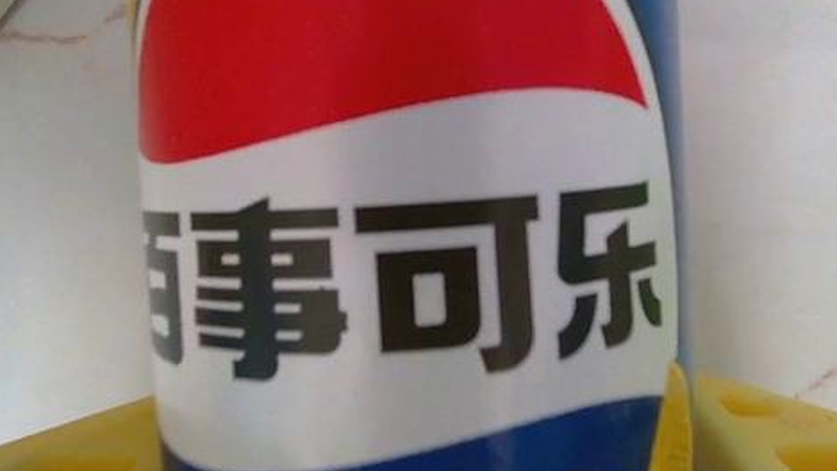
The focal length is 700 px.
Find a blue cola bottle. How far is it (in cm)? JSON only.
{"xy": [416, 170], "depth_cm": 5.5}
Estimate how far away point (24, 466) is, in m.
0.069
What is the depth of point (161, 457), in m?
0.066
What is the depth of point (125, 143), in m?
0.109
